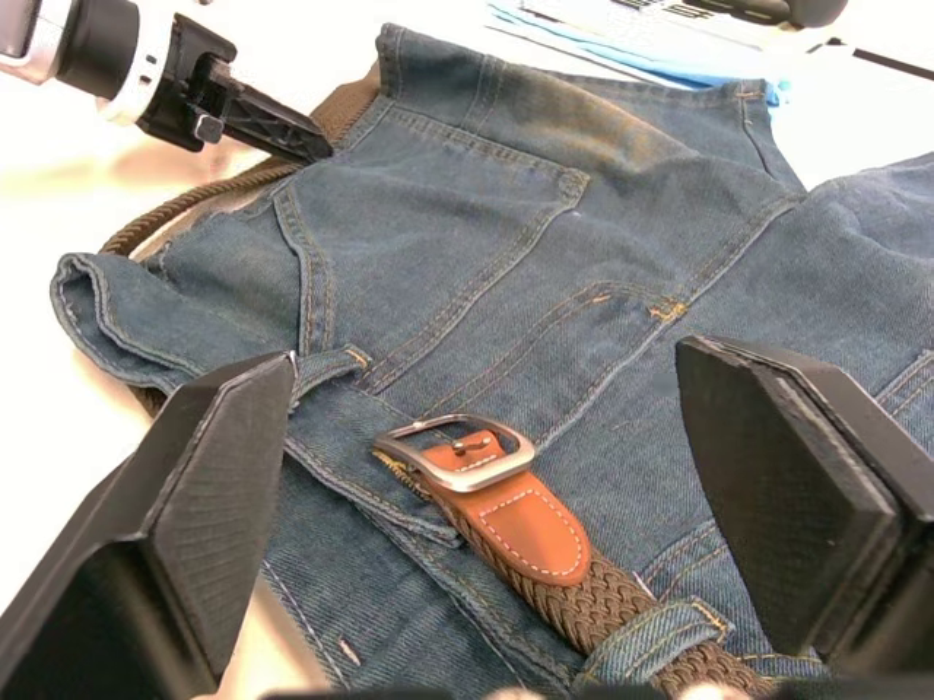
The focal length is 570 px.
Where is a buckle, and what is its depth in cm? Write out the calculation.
Position in the image: (461, 481)
Edge pixels: (386, 453), (534, 453)
Size in the image = 534 − 386 = 148 px
Physical size ≈ 4.8 cm
Depth = focal length × physical size ÷ size in the image = 570 × 4.8 ÷ 148 = 18.5 cm
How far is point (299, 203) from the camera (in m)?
0.308
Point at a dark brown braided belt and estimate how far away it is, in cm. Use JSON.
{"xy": [588, 598], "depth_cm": 15.0}
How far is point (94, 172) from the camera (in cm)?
35.1
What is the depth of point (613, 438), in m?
0.208
